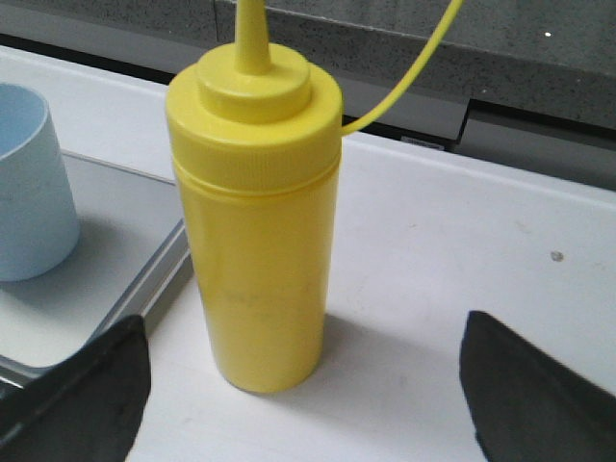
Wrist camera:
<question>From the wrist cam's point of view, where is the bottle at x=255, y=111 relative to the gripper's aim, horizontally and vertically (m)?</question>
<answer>0.018 to the left, then 0.051 up</answer>
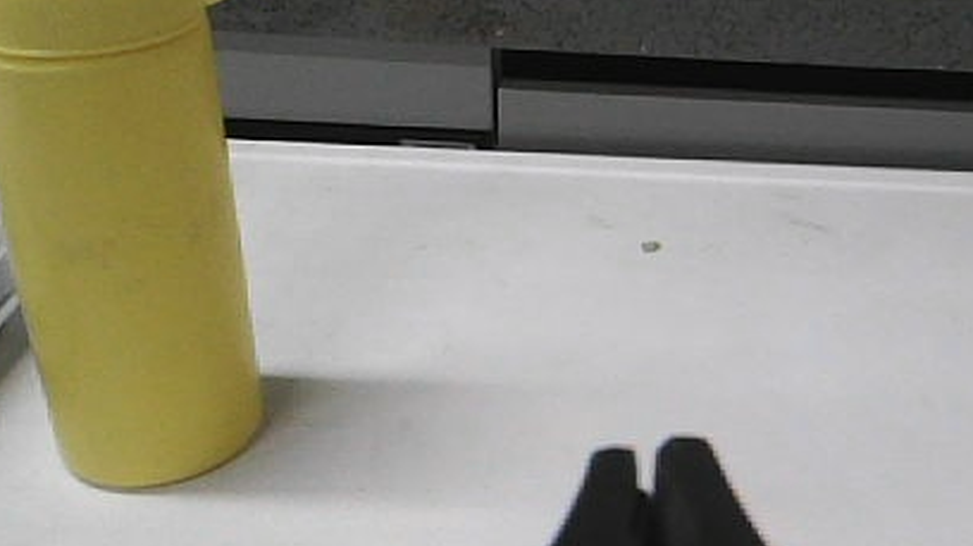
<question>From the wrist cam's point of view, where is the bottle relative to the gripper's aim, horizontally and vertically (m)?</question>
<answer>0.145 to the left, then 0.005 up</answer>
